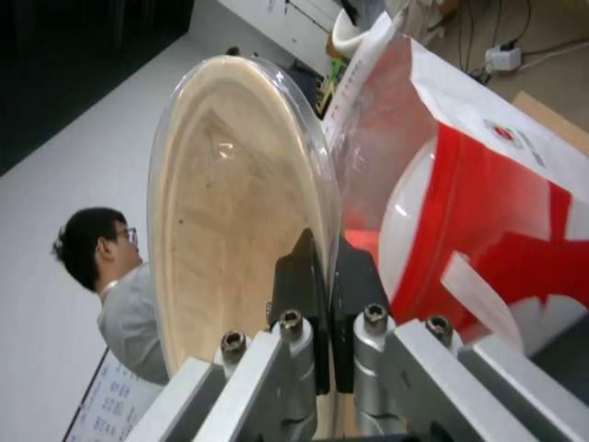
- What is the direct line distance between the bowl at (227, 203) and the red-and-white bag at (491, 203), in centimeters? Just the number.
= 21.2
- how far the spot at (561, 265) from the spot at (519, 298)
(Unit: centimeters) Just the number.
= 4.6
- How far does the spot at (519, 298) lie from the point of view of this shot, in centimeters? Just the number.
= 28.2
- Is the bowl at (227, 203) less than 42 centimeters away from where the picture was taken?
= yes
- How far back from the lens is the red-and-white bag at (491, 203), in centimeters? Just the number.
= 24.4
